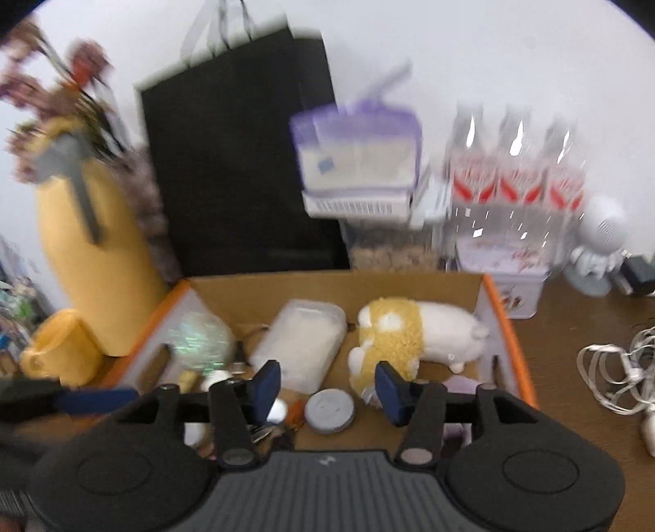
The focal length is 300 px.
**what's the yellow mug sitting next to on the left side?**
the yellow vase with flowers

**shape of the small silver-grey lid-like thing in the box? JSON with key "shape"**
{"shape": "round"}

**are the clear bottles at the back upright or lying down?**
upright

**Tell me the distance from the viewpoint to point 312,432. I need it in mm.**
~230 mm.

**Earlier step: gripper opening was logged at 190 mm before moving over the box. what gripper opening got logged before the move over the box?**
190 mm

